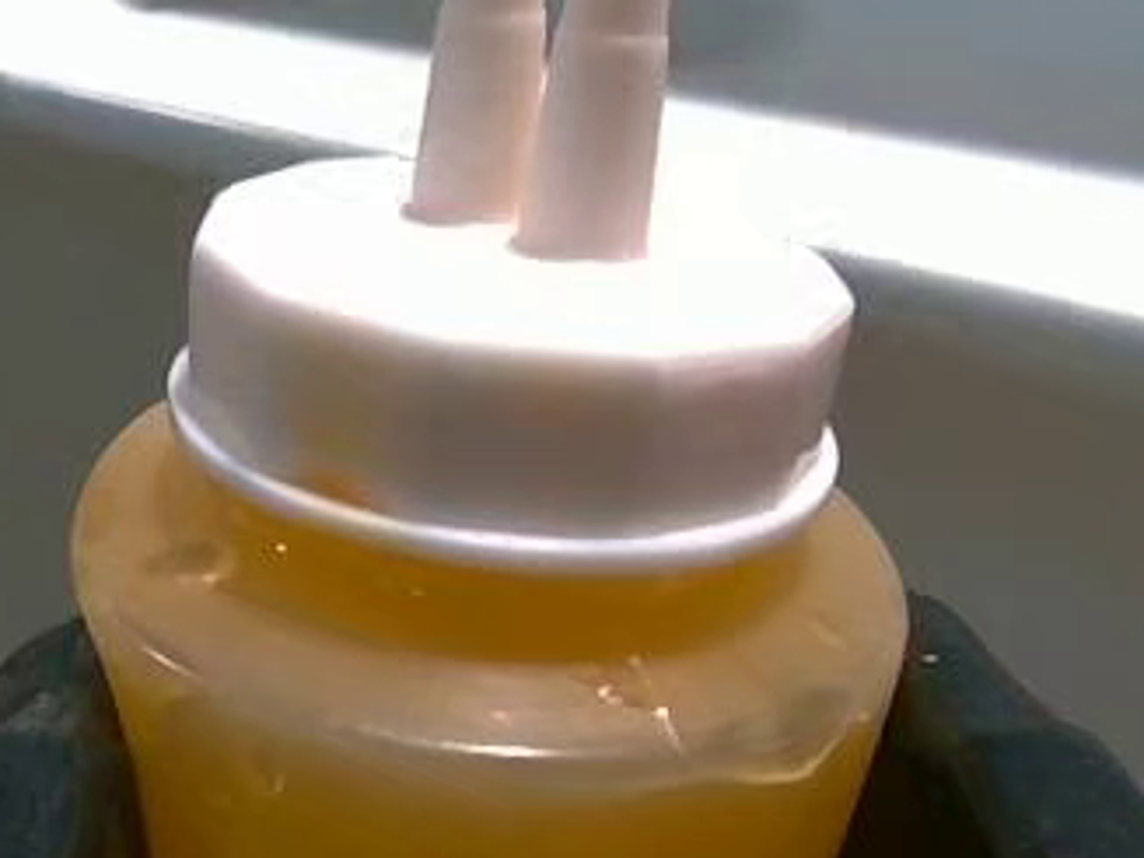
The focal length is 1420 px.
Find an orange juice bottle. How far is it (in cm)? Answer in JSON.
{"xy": [495, 614], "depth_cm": 6.5}
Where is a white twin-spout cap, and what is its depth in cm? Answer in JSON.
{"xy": [463, 351], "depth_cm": 6.1}
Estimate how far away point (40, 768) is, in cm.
6.8
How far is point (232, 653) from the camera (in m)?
0.069
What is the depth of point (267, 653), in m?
0.068
